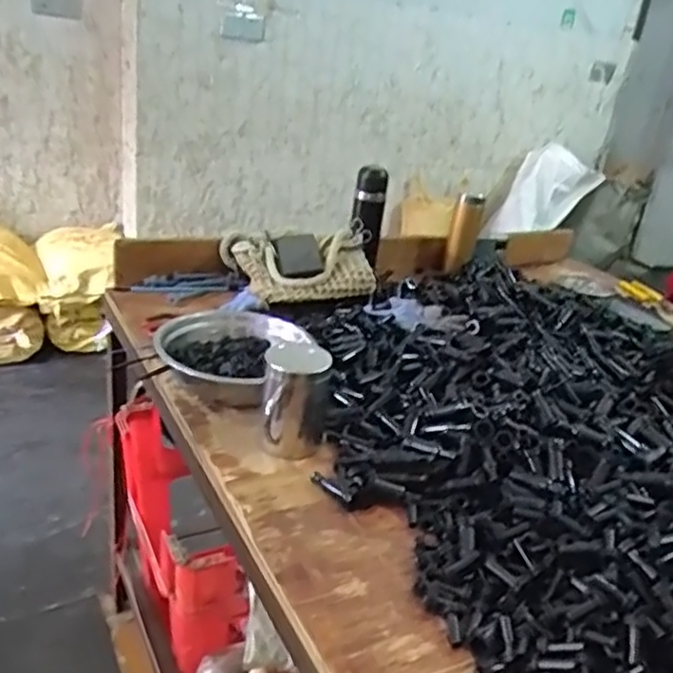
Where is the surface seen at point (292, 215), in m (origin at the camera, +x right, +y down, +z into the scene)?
(-0.174, -0.480, 2.692)

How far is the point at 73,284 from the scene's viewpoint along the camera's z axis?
225.7 centimetres

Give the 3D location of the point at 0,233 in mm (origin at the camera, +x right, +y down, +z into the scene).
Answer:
(-1152, -351, 2311)

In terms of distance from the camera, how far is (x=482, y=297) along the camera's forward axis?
113.8cm

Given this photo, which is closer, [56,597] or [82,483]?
[56,597]

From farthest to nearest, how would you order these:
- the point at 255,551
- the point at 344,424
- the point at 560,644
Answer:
the point at 344,424 → the point at 255,551 → the point at 560,644

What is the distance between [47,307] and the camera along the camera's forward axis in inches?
88.37

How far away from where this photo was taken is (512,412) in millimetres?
820

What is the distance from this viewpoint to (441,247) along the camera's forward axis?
1.480 m

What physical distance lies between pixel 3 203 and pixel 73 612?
5.385ft

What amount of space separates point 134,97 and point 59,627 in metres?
1.849

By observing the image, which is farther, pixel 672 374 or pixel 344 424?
pixel 672 374

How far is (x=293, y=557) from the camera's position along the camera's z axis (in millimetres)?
650

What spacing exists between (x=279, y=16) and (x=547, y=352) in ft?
6.313

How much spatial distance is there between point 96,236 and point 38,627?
165.9 centimetres

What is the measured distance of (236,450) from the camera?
0.800 meters

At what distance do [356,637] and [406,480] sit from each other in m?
0.209

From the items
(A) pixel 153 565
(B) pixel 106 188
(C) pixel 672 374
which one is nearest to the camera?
(C) pixel 672 374

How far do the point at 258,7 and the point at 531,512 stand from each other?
7.227 feet

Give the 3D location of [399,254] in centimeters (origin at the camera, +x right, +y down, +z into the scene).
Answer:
(13.6, -17.6, 146.1)

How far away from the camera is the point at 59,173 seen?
2529 millimetres

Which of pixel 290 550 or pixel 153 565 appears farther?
pixel 153 565

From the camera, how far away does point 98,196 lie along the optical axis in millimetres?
2747
